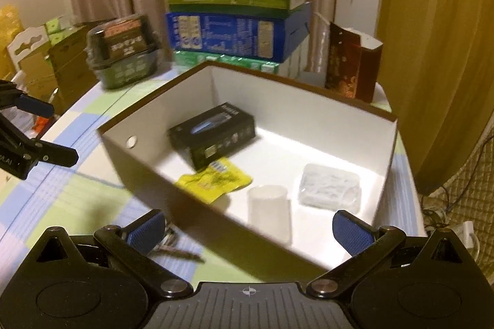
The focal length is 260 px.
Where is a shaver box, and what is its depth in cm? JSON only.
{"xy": [219, 130], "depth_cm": 40.5}
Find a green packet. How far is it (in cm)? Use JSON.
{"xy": [189, 59], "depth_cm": 55.7}
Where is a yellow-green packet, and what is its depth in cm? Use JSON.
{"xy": [221, 177], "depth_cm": 38.3}
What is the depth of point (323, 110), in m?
0.38
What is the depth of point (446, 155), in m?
0.72
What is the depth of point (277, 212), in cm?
33.1
